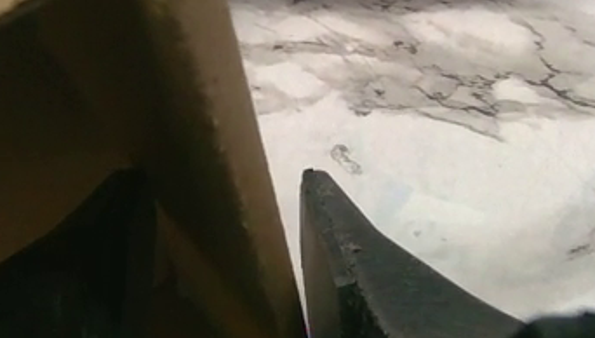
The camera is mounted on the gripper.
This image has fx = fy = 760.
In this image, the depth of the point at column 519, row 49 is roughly 25.7 cm.
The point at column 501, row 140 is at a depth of 24.1 cm.
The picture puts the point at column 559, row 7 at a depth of 26.5 cm.
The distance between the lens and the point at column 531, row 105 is 24.7 cm.
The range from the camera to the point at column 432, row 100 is 24.9 cm.
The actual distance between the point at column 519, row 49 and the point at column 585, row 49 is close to 2.2 cm.
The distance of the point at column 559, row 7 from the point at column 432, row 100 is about 6.0 cm.
